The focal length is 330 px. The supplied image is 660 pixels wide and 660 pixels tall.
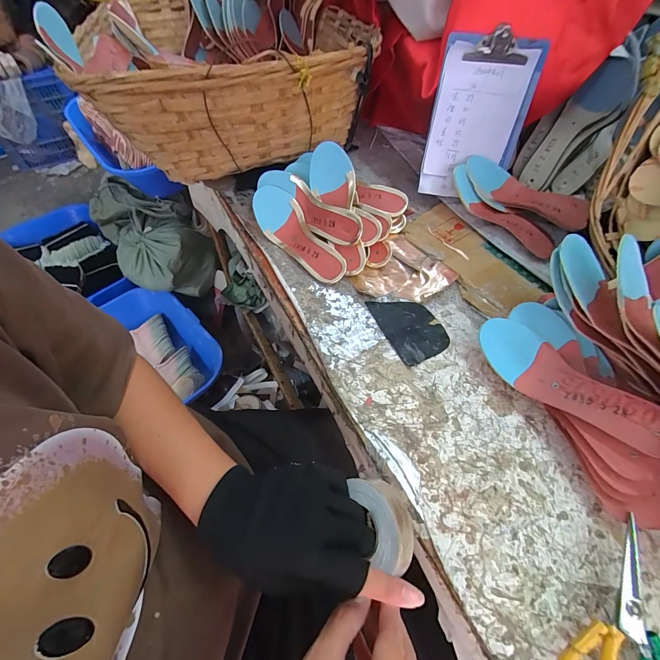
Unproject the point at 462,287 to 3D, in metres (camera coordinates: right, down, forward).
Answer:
(0.195, -0.064, 0.489)

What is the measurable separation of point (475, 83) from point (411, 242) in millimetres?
244

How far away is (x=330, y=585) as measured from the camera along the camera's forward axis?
230 millimetres

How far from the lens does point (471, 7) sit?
494mm

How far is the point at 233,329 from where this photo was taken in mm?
1282

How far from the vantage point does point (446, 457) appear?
0.36 m

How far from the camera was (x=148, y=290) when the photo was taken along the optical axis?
1.20 metres

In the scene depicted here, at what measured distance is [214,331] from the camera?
127.4 centimetres

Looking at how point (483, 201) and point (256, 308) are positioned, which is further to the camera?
point (256, 308)

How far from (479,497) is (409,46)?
2.405 feet

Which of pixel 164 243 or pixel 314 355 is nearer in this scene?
pixel 314 355

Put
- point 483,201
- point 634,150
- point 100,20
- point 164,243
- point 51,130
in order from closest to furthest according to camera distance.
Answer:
point 634,150, point 483,201, point 100,20, point 164,243, point 51,130

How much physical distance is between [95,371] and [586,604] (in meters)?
0.48

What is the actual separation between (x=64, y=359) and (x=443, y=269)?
47.1 cm

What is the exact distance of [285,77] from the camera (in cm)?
45.3

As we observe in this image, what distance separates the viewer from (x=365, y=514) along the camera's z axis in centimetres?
27.9

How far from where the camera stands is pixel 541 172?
580 mm

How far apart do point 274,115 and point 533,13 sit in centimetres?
41.5

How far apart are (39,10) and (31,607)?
79.5 centimetres

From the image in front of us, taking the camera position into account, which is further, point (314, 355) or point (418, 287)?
point (418, 287)

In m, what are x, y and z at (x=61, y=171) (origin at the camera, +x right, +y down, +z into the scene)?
(-1.620, -0.959, 1.995)

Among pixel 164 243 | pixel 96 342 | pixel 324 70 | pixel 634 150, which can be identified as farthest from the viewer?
pixel 164 243

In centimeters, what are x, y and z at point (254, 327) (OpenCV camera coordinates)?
(-26.1, -1.0, 114.9)
